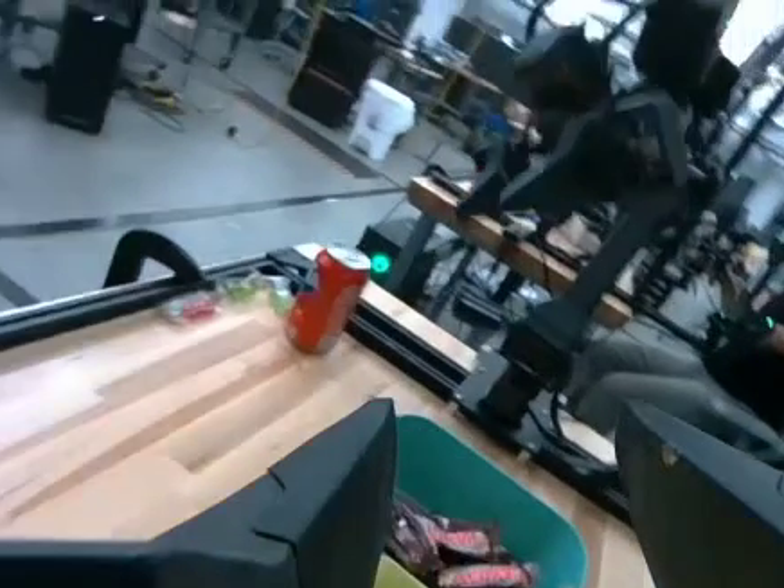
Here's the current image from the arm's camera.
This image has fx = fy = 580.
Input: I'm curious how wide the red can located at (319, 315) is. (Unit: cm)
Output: 5.7 centimeters.
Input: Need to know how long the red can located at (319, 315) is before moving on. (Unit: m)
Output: 0.128 meters.
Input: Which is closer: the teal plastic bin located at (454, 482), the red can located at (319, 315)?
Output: The teal plastic bin.
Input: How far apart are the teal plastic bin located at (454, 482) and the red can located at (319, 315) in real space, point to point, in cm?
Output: 25.1 centimeters.
